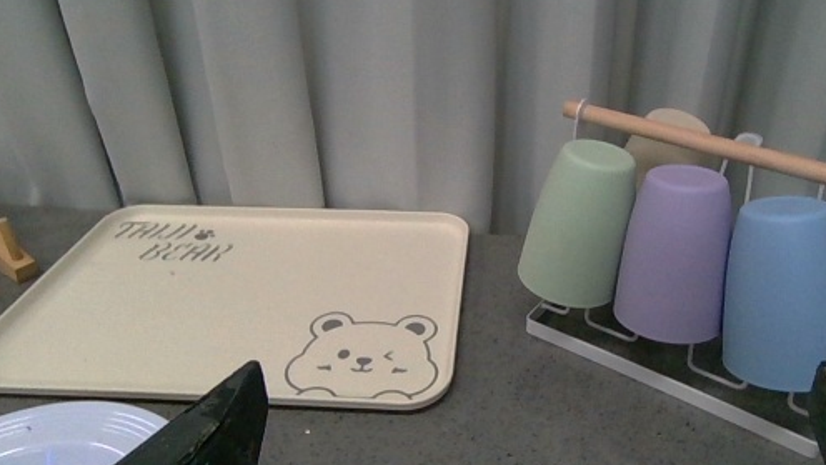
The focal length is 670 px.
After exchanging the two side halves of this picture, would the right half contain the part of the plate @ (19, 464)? Yes.
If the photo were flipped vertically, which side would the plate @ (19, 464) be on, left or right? Left.
